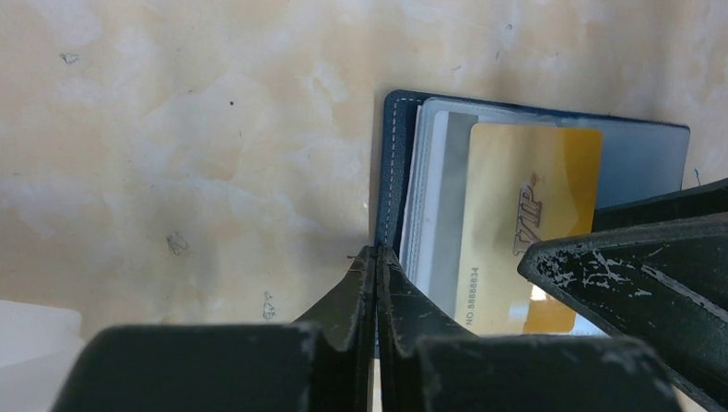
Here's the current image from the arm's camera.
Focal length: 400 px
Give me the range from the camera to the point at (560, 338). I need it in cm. 3.2 cm
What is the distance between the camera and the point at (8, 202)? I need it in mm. 117 mm
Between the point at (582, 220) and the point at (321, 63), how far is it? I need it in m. 0.118 m
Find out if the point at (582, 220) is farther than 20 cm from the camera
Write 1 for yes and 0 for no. 0
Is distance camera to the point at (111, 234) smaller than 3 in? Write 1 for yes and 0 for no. 0
